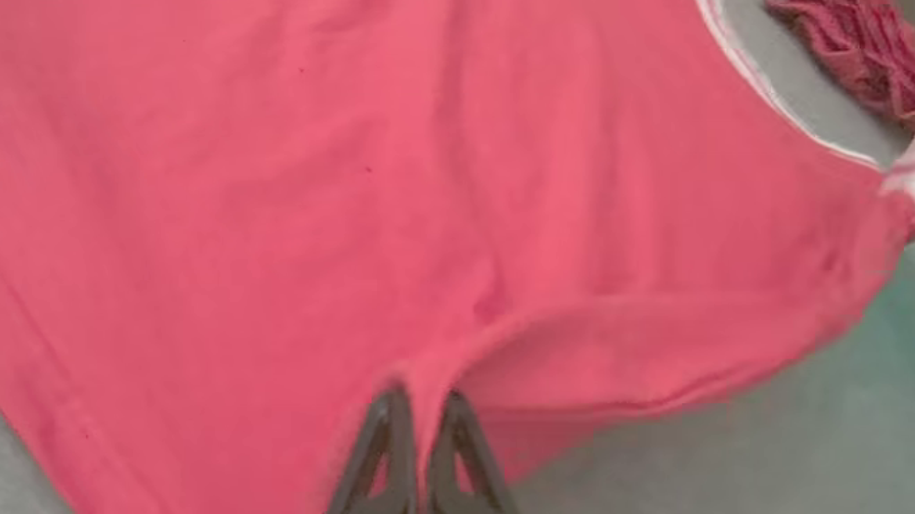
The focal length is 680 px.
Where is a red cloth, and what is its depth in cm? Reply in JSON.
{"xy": [832, 2], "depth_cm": 44.4}
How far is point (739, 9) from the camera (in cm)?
45.4
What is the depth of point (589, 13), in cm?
33.0
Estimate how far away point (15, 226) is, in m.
0.166
